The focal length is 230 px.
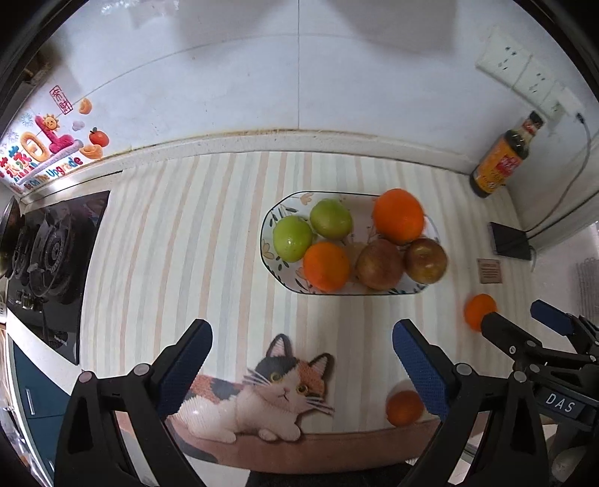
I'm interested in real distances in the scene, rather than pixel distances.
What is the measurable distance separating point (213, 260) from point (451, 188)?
48.0 cm

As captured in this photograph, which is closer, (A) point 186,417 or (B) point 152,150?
(A) point 186,417

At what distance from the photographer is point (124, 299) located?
12.35 inches

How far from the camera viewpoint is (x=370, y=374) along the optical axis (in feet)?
0.939

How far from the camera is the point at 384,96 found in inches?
11.27

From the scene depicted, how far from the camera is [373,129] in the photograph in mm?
360

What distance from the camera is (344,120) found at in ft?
1.141

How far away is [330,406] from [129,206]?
518 mm

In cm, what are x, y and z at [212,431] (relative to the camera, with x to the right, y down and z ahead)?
(-13.4, 26.7, 25.1)

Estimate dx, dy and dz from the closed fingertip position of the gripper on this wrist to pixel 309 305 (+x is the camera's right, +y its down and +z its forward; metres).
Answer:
(0.013, 0.037, 0.189)

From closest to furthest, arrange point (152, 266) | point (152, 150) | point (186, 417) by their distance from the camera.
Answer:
point (186, 417), point (152, 266), point (152, 150)

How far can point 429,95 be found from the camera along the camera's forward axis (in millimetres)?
263

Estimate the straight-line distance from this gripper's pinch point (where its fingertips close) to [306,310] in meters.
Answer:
0.192

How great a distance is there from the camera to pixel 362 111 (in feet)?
1.062

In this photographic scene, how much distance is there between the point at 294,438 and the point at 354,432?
0.087 m

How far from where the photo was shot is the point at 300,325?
12.21 inches

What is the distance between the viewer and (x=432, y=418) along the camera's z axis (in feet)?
0.836

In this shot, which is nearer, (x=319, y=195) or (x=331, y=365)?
(x=331, y=365)

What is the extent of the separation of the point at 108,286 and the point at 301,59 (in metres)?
0.504

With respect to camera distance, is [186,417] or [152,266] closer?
[186,417]

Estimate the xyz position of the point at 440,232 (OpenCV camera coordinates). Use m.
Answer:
(0.251, -0.041, 0.360)

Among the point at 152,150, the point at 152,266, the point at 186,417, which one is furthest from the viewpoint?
the point at 152,150

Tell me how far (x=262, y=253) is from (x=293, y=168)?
0.180 metres

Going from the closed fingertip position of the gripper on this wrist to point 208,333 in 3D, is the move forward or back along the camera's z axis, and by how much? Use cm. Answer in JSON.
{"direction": "back", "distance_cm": 2.3}

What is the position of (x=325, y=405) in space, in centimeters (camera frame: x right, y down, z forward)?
(3.4, 21.2, 27.1)

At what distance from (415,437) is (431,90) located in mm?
554

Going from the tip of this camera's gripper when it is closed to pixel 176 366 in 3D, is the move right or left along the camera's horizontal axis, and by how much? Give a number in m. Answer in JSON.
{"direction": "left", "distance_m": 0.049}
